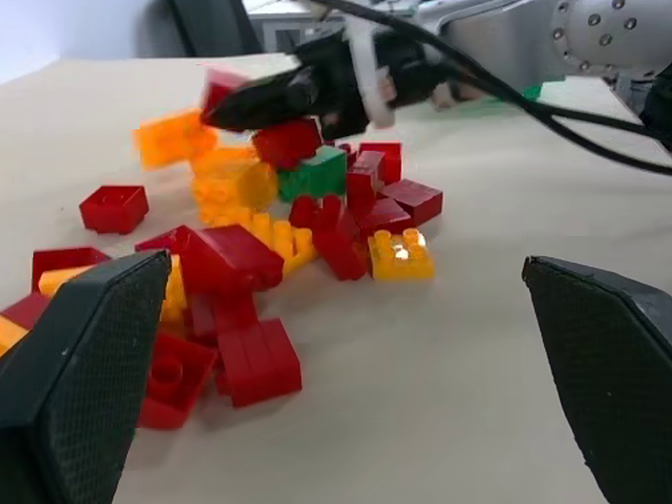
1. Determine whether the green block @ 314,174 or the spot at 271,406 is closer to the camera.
the spot at 271,406
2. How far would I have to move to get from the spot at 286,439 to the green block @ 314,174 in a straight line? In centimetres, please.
18.1 cm
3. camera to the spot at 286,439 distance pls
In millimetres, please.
204 mm
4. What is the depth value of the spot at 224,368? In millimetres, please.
216 mm
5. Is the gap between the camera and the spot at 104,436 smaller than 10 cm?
yes
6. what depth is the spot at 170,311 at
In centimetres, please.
25.2 cm
